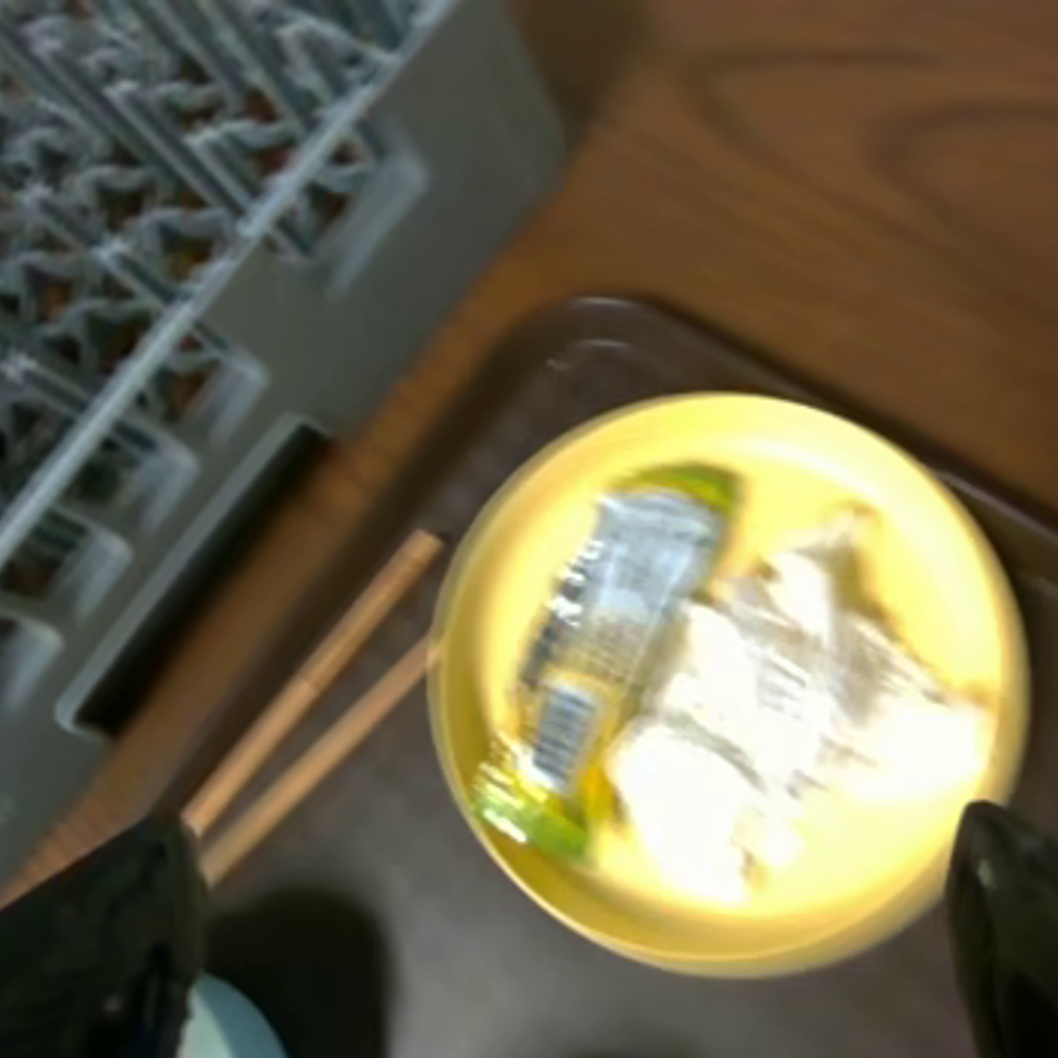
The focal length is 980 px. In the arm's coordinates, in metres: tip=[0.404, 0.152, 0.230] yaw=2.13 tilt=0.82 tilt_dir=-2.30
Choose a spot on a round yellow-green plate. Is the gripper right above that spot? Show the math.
Round yellow-green plate: pixel (816, 467)
Going straight down, the gripper lands at: (765, 893)
Gap right in the image ≈ 0.026 m
Gap up in the image ≈ 0.136 m
Image right, in the arm's axes = (cos(yaw), sin(yaw)) = (cos(2.13), sin(2.13)) = (-0.531, 0.848)
Image up, in the arm's axes = (-sin(yaw), cos(yaw)) = (-0.848, -0.531)
Move = gap right · image right + gap up · image up = 0.026 · (-0.531, 0.848) + 0.136 · (-0.848, -0.531) = (-0.129, -0.050) m
New position = tip + move = (0.404, 0.152) + (-0.129, -0.050) = (0.275, 0.102) m
Length of the move = √((-0.129)² + (-0.050)²) = 0.138 m
Lined up (within 0.02 m)? 0.138 ≥ 0.02, so no
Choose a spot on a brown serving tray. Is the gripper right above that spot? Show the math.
Brown serving tray: pixel (449, 990)
Going straight down, the gripper lands at: (765, 893)
Gap right in the image ≈ -0.107 m
Gap up in the image ≈ -0.031 m
Image right, in the arm's axes = (cos(yaw), sin(yaw)) = (cos(2.13), sin(2.13)) = (-0.531, 0.848)
Image up, in the arm's axes = (-sin(yaw), cos(yaw)) = (-0.848, -0.531)
Move = gap right · image right + gap up · image up = -0.107 · (-0.531, 0.848) + (-0.031) · (-0.848, -0.531) = (0.083, -0.074) m
New position = tip + move = (0.404, 0.152) + (0.083, -0.074) = (0.487, 0.078) m
Length of the move = √(0.083² + (-0.074)²) = 0.111 m
Lined up (within 0.02 m)? 0.111 ≥ 0.02, so no
